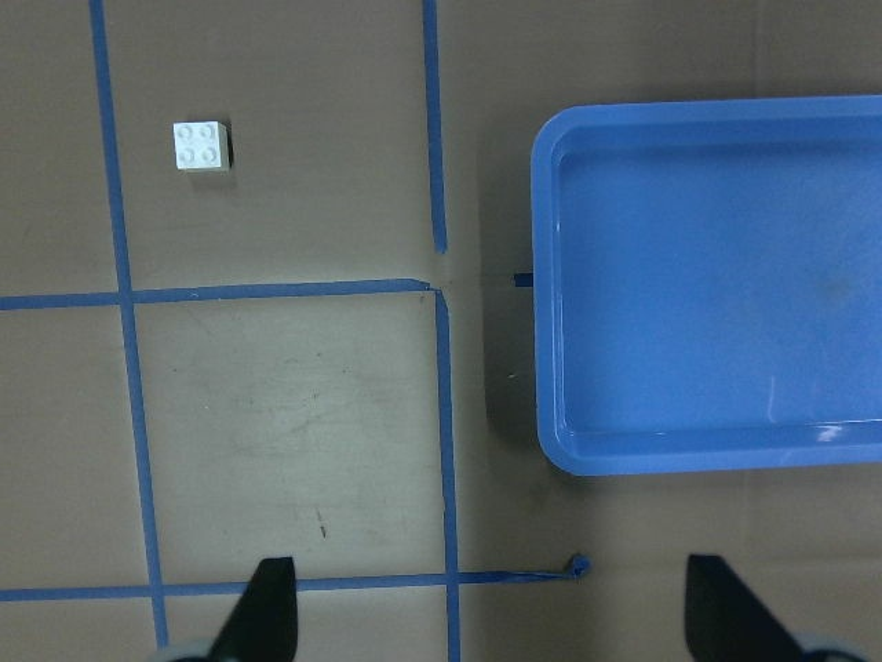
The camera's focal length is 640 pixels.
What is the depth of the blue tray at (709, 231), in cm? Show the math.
Real size ≈ 26.5 cm
Opposite edges: (705, 102), (715, 469)
Apparent size = √((715 - 705)² + (469 - 102)²) = 367 px
Distance from the camera = focal length × real size / apparent size = 640 × 26.5 / 367 = 46.2 cm
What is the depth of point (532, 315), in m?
0.49
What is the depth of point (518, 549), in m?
0.52
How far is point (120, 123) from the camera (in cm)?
47.3
